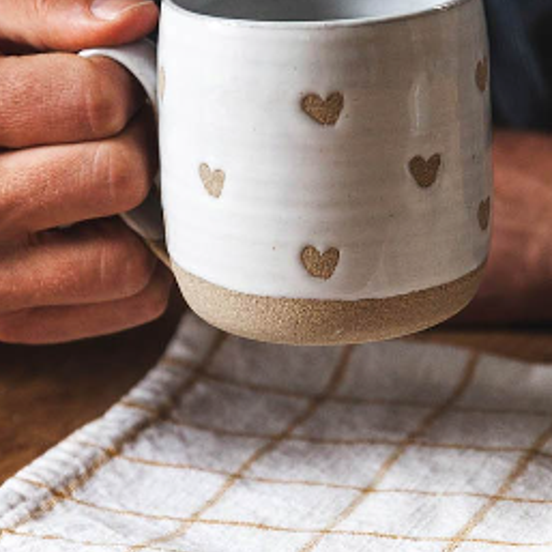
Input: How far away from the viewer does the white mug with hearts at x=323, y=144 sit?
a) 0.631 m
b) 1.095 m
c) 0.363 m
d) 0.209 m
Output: a) 0.631 m
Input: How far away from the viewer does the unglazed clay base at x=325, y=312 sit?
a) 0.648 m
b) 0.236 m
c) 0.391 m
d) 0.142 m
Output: a) 0.648 m
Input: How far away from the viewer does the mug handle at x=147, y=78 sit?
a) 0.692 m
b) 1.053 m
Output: a) 0.692 m
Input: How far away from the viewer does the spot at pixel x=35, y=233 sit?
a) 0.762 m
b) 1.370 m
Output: a) 0.762 m
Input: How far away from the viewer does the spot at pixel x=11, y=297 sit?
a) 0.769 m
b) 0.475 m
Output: a) 0.769 m
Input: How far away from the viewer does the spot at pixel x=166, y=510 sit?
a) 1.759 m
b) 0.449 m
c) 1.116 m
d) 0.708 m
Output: d) 0.708 m
